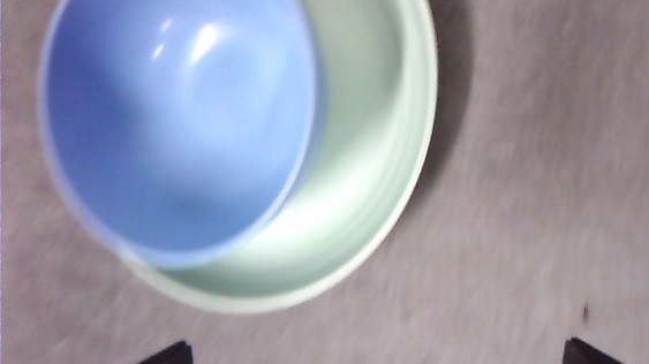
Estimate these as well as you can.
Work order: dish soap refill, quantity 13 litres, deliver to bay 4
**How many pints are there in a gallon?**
8 pints

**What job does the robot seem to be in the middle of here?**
Stacking or unstacking dishes

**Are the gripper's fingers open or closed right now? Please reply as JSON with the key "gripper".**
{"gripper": "open"}

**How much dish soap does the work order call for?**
13 litres

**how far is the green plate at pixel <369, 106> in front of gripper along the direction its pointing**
16 centimeters

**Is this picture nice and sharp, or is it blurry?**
Rather blurry

